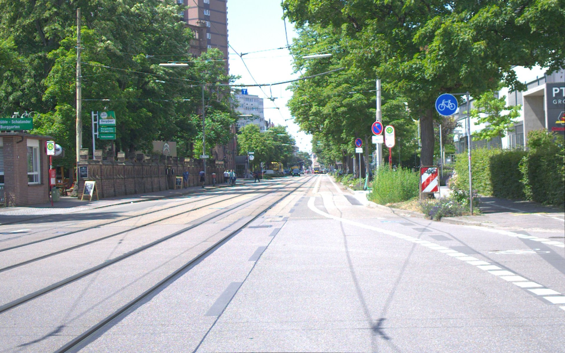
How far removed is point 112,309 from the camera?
1128cm

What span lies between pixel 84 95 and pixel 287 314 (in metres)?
54.5

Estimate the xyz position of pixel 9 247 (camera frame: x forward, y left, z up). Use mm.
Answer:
(22256, 5989, -1640)

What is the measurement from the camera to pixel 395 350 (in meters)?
8.02

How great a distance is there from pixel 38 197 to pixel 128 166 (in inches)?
653

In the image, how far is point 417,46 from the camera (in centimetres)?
2916

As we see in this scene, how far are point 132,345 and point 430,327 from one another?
271 centimetres

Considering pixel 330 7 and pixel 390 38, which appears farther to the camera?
pixel 330 7

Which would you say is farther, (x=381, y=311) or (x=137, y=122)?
(x=137, y=122)

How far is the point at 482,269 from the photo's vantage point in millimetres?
14057

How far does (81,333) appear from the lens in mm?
9625

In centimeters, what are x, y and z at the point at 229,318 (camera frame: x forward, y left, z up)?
(1023, 52, -147)

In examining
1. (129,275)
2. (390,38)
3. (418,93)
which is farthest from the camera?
(390,38)

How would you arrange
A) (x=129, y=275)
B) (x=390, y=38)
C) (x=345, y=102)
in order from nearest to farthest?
(x=129, y=275) → (x=390, y=38) → (x=345, y=102)

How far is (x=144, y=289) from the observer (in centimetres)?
1309

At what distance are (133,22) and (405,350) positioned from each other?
207 ft

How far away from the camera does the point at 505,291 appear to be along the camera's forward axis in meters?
11.7

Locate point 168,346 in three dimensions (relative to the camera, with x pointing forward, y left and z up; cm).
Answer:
(870, 97, -148)

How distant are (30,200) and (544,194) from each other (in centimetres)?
2577

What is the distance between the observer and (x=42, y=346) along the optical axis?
889cm

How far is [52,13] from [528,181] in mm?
41240

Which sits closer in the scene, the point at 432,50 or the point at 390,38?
the point at 432,50

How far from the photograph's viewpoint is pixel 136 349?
8464 mm
